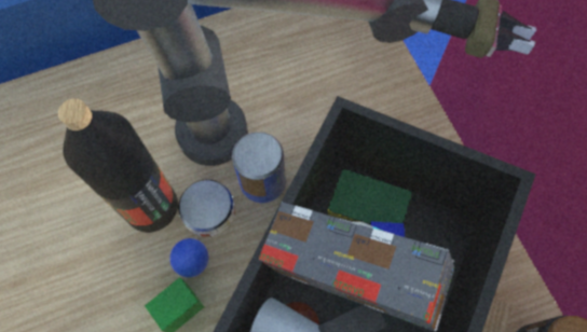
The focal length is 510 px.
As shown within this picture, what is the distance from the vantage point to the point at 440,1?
2.577 ft

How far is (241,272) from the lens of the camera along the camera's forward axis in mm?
763

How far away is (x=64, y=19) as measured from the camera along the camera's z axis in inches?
34.40

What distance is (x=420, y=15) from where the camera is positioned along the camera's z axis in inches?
31.22

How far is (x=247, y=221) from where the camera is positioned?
79.4 cm

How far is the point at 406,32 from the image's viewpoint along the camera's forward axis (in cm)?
82.8

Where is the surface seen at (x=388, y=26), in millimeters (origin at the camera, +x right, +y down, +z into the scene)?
(147, -217, 801)

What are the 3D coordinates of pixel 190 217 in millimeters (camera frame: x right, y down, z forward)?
(-156, 77, 761)

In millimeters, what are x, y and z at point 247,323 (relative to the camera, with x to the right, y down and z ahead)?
(-63, 215, 692)

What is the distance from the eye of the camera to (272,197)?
0.79 metres

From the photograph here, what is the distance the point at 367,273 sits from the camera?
1.794 feet

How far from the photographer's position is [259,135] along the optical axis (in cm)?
73.0
